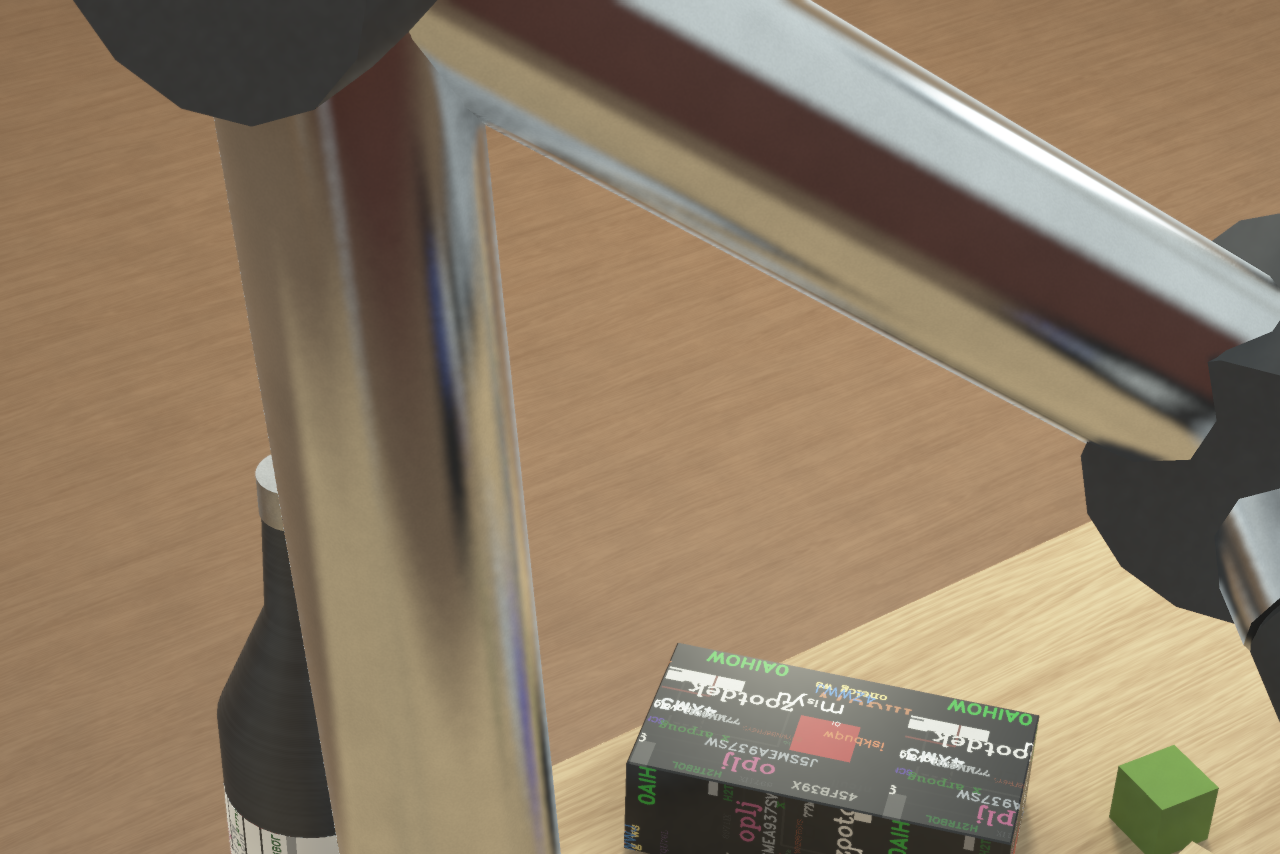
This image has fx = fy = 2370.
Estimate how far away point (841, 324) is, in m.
2.692
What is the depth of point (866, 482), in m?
2.441
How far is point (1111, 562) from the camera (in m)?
1.340
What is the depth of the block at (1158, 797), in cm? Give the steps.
Real span ≈ 5.3 cm
Opposite edges: (1125, 764), (1201, 840)
Span in pixels = √((1201 - 1125)² + (840 - 764)²) = 107 px
Depth = focal length × real span / span in pixels = 2370 × 5.3 / 107 = 117.4 cm
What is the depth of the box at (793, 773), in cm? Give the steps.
Real span ≈ 18.3 cm
Opposite edges: (635, 742), (1021, 819)
Span in pixels = √((1021 - 635)² + (819 - 742)²) = 394 px
Depth = focal length × real span / span in pixels = 2370 × 18.3 / 394 = 110.1 cm
